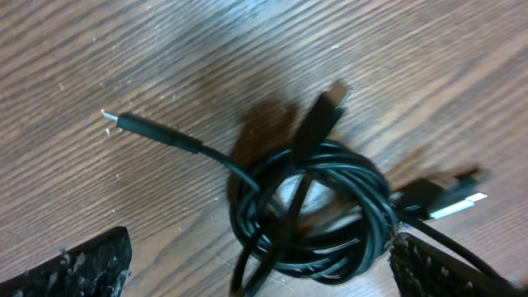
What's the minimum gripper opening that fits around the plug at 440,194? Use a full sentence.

The plug at 440,194 is approximately 26 mm in width.

